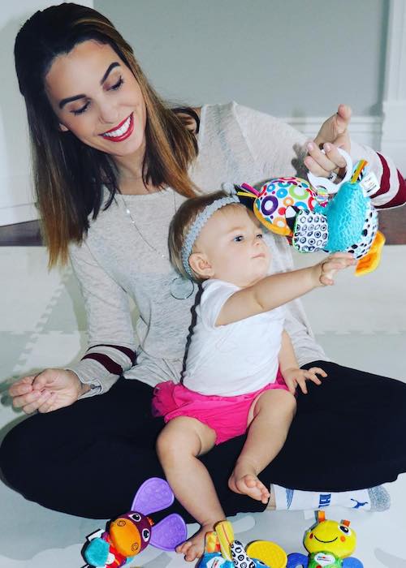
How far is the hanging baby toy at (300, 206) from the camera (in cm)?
94.6
